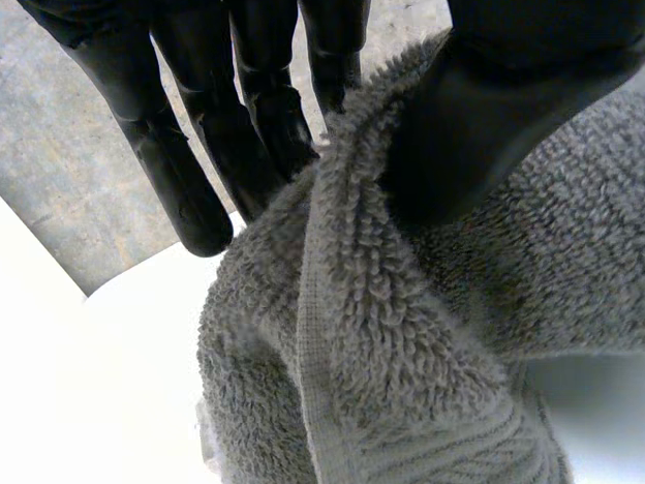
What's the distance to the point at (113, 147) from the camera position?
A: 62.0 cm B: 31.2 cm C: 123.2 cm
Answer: A: 62.0 cm
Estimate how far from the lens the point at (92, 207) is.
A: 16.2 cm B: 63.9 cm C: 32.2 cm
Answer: B: 63.9 cm
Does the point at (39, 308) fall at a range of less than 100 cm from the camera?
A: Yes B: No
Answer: A: Yes
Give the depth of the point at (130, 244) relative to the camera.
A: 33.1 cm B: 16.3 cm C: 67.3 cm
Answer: C: 67.3 cm
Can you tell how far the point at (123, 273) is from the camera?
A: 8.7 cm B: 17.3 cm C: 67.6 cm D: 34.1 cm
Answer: C: 67.6 cm
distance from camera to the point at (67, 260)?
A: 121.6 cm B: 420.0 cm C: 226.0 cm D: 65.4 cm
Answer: D: 65.4 cm
